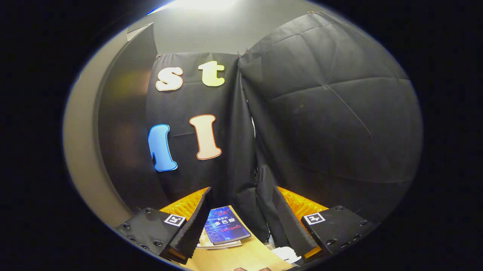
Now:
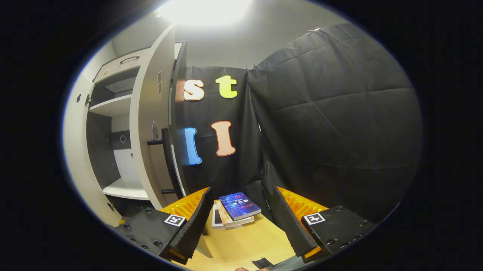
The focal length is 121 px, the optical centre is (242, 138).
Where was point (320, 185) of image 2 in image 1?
[331, 203]
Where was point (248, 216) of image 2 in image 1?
[232, 241]
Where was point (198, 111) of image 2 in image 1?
[174, 104]
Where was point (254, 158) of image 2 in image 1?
[245, 161]
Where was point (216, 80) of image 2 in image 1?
[199, 67]
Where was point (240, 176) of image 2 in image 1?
[229, 183]
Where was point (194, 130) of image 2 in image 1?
[166, 127]
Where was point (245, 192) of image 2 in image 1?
[235, 203]
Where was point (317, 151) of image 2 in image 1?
[334, 158]
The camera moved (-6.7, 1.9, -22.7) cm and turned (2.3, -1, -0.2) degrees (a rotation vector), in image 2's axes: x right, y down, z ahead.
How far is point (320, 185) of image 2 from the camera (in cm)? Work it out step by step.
In image 1: (331, 203)
Lens distortion: too large to triangulate
Depth by eye ≈ 54.5 cm
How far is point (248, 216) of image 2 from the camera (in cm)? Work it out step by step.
In image 1: (232, 241)
Lens distortion: too large to triangulate
Depth by eye ≈ 53.8 cm
